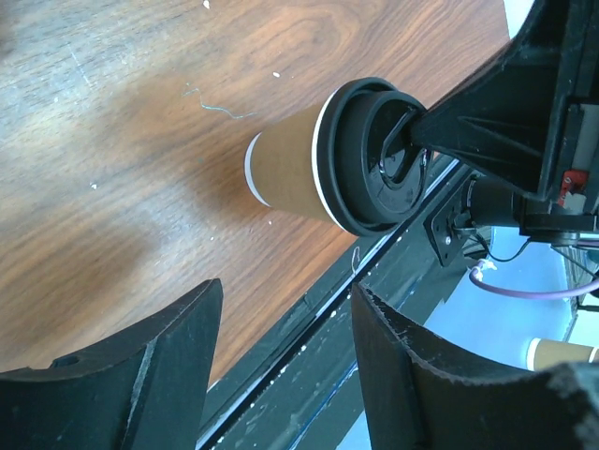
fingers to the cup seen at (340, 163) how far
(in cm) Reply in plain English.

Straight-line range from the fingertips to the cup seen at (340, 163): 7.1 cm.

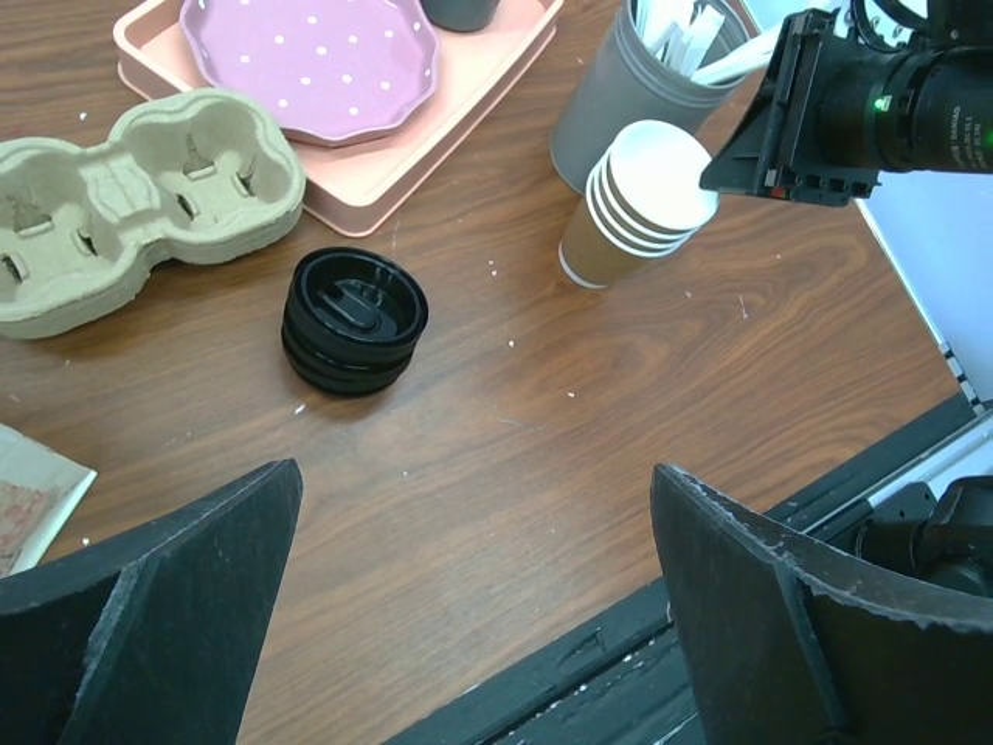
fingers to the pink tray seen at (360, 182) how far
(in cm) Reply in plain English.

Straight-line range from the fingertips to the pink tray seen at (360, 182): 39.0 cm.

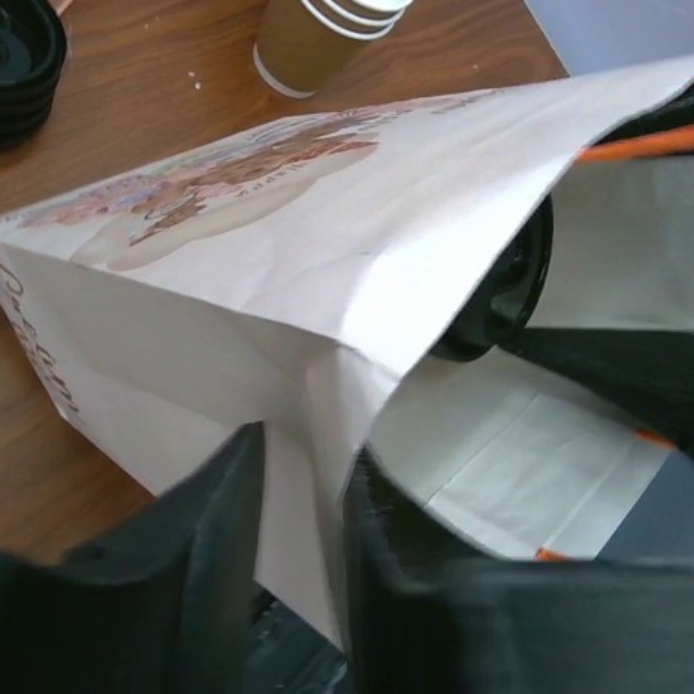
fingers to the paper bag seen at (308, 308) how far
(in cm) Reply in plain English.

Straight-line range from the fingertips to the paper bag seen at (308, 308): 4.8 cm.

